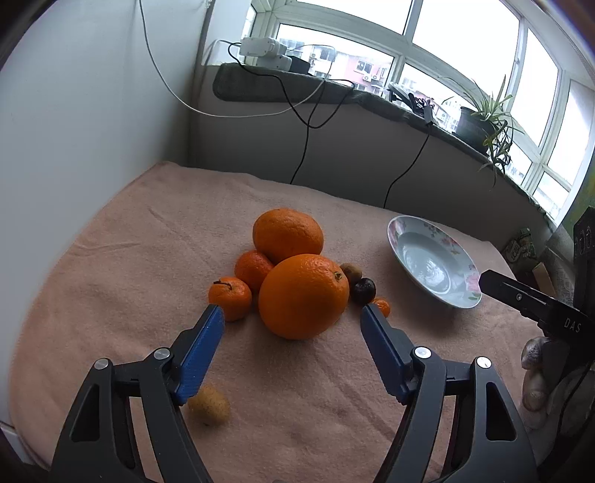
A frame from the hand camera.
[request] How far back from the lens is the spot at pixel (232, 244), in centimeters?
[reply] Its depth is about 25.2 centimeters.
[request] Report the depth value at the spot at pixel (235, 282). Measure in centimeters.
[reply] I'd say 18.3 centimeters.
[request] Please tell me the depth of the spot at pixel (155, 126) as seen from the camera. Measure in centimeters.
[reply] About 30.4 centimeters from the camera.
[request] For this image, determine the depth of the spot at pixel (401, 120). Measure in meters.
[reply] Looks like 0.413 meters.
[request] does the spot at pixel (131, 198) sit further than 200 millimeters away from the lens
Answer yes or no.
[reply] yes
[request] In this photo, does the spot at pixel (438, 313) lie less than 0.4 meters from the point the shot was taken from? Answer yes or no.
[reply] yes
